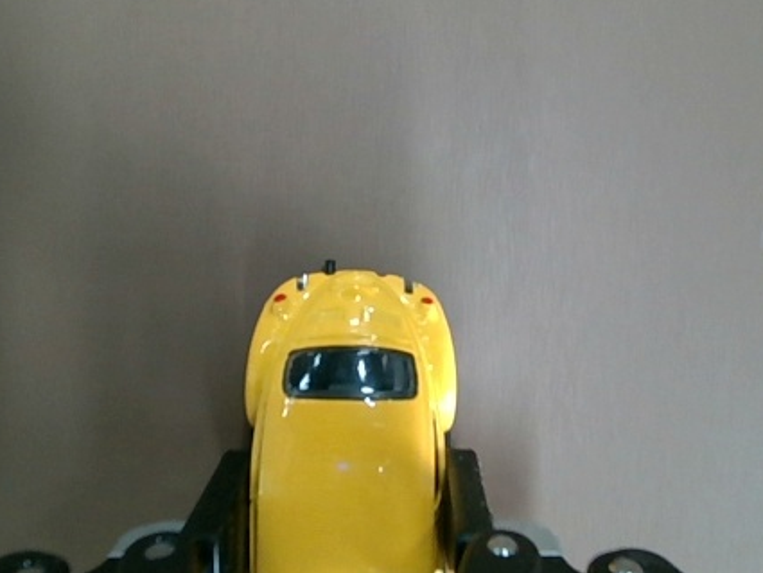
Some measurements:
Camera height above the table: 16.6cm
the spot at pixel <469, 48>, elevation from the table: 0.0cm
